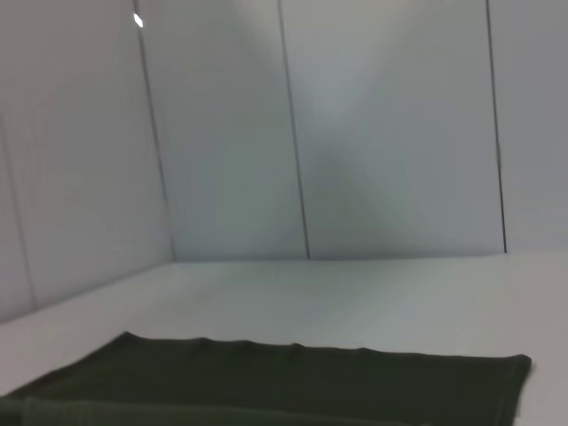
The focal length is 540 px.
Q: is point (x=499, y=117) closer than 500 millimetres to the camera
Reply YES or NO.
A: NO
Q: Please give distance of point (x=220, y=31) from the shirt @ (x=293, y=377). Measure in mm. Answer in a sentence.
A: Measured point to point, point (x=220, y=31) and the shirt @ (x=293, y=377) are 848 millimetres apart.
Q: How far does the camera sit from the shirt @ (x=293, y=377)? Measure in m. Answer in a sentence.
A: From where the picture was taken, the shirt @ (x=293, y=377) is about 0.560 metres away.
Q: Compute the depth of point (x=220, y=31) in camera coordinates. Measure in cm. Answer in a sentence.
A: Point (x=220, y=31) lies at roughly 117.2 centimetres from the camera.
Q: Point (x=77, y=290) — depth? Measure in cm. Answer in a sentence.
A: From the lens, point (x=77, y=290) is about 111.7 centimetres away.
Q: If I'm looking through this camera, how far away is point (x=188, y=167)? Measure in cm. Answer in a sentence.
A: Point (x=188, y=167) sits 127.5 centimetres from the camera.
